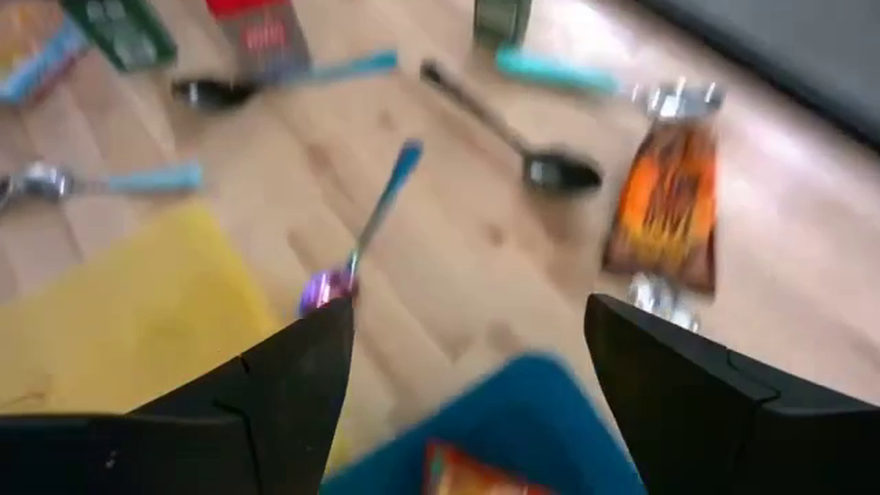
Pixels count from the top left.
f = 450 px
Q1. Pushing the orange-brown packet at (662, 238) rightward: does that bring it nearer the image centre?
A1. no

Q2. Suppose the arm on whichever side of the frame is closer handles the orange-brown packet at (662, 238). Is that the left-side arm?
A2. no

